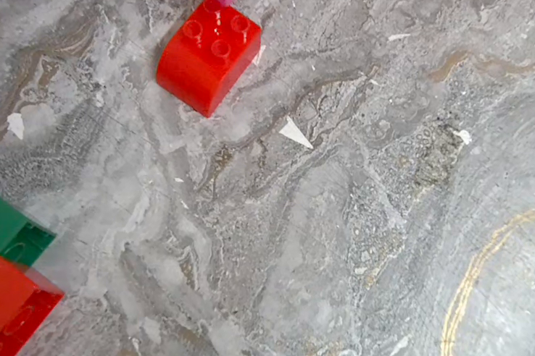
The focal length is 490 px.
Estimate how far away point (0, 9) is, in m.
0.24
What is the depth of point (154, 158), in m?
0.23
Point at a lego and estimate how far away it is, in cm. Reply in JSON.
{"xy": [210, 53], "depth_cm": 23.2}
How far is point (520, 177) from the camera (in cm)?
26.5
